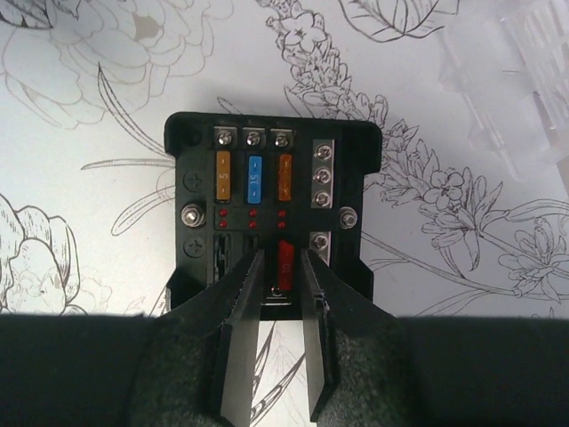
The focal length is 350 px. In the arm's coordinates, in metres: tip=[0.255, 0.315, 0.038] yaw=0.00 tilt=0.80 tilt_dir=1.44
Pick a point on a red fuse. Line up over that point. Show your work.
Red fuse: at (285, 248)
Going straight down, the gripper lands at: (272, 253)
Gap right in the picture: about 0.006 m
Gap up in the picture: about 0.003 m
Picture right, in the arm's axes = (cos(yaw), sin(yaw)) = (cos(0.00), sin(0.00)) = (1.000, 0.000)
Picture up, in the arm's axes = (-sin(yaw), cos(yaw)) = (0.000, 1.000)
Move = gap right * picture right + gap up * picture up = 0.006 * (1.000, 0.000) + 0.003 * (0.000, 1.000) = (0.006, 0.003) m
New position = tip + move = (0.255, 0.315) + (0.006, 0.003) = (0.261, 0.318) m
Length of the move = sqrt(0.006^2 + 0.003^2) = 0.007 m
Lined up already (within 0.02 m)? 0.007 < 0.02, so yes
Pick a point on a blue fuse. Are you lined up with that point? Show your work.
Blue fuse: at (255, 160)
Going straight down, the gripper lands at: (272, 253)
Gap right in the picture: about -0.007 m
Gap up in the picture: about 0.041 m
Picture right, in the arm's axes = (cos(yaw), sin(yaw)) = (cos(0.00), sin(0.00)) = (1.000, 0.000)
Picture up, in the arm's axes = (-sin(yaw), cos(yaw)) = (0.000, 1.000)
Move = gap right * picture right + gap up * picture up = -0.007 * (1.000, 0.000) + 0.041 * (0.000, 1.000) = (-0.007, 0.041) m
New position = tip + move = (0.255, 0.315) + (-0.007, 0.041) = (0.248, 0.356) m
Length of the move = sqrt((-0.007)^2 + 0.041^2) = 0.042 m
Lined up (within 0.02 m)? 0.042 >= 0.02, so no
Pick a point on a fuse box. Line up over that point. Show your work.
Fuse box: at (273, 184)
Going straight down, the gripper lands at: (272, 253)
Gap right in the picture: about 0.000 m
Gap up in the picture: about 0.031 m
Picture right, in the arm's axes = (cos(yaw), sin(yaw)) = (cos(0.00), sin(0.00)) = (1.000, 0.000)
Picture up, in the arm's axes = (-sin(yaw), cos(yaw)) = (0.000, 1.000)
Move = gap right * picture right + gap up * picture up = 0.000 * (1.000, 0.000) + 0.031 * (0.000, 1.000) = (0.000, 0.031) m
New position = tip + move = (0.255, 0.315) + (0.000, 0.031) = (0.255, 0.346) m
Length of the move = sqrt(0.000^2 + 0.031^2) = 0.031 m
Lined up already (within 0.02 m)? 0.031 >= 0.02, so no
